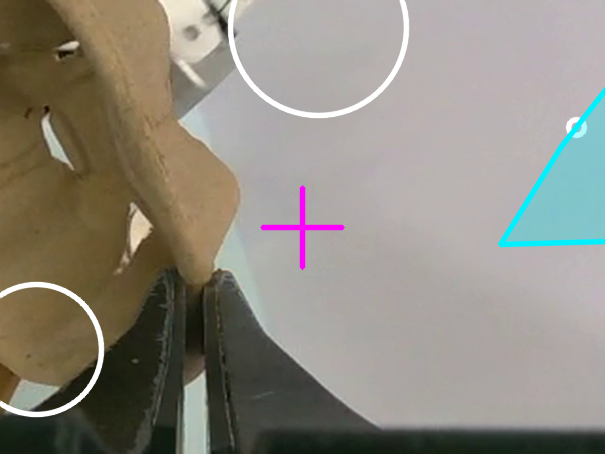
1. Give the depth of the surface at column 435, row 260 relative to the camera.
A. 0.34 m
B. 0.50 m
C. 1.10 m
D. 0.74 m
D. 0.74 m
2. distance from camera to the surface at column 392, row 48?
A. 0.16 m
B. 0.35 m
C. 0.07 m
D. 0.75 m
D. 0.75 m
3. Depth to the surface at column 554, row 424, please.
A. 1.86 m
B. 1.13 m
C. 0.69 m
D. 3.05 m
C. 0.69 m
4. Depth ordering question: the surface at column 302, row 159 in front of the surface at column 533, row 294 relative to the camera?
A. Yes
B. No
B. No
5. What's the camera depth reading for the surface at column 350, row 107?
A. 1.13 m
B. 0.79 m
B. 0.79 m
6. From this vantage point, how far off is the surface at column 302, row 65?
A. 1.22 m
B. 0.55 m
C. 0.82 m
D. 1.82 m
C. 0.82 m
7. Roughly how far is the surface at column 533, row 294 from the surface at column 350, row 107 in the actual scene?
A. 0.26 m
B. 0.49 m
A. 0.26 m
